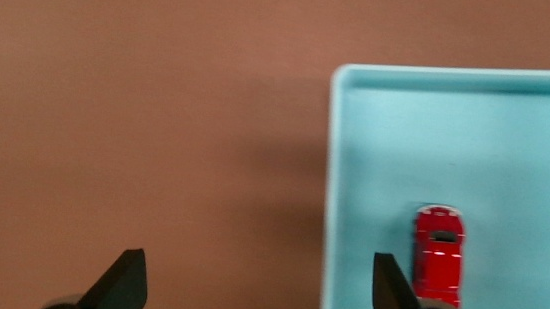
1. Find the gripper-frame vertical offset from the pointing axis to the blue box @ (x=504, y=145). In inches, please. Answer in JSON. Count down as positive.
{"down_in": -0.4}
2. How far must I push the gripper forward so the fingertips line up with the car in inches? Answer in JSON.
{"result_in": 7.3}
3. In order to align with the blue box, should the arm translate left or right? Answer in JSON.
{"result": "right"}
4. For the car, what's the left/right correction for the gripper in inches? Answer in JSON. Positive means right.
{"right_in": 6.1}
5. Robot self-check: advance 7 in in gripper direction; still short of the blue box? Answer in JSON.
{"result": true}
